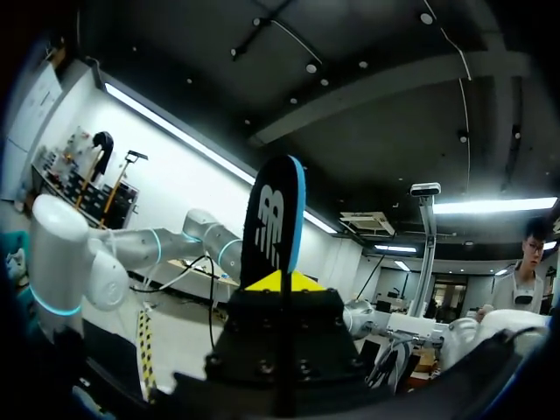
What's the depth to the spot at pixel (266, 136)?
Maybe 288.8 centimetres.
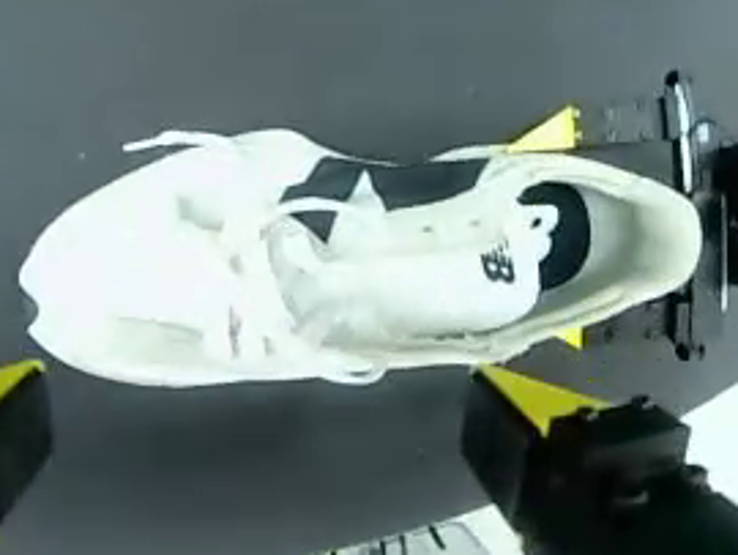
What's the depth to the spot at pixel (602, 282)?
Maybe 25.9 centimetres.
